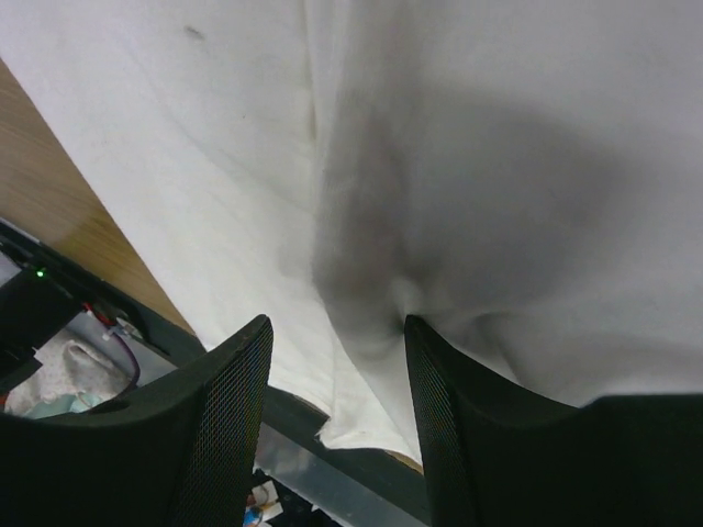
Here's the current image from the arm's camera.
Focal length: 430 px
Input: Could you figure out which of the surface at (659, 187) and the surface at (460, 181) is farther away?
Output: The surface at (460, 181), I'd say.
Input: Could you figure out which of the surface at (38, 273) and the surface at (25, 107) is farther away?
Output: The surface at (38, 273), I'd say.
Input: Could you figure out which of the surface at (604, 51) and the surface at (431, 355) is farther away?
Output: The surface at (431, 355), I'd say.
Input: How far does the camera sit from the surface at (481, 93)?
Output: The depth is 3.2 in.
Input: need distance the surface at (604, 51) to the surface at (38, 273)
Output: They're about 18.1 in apart.
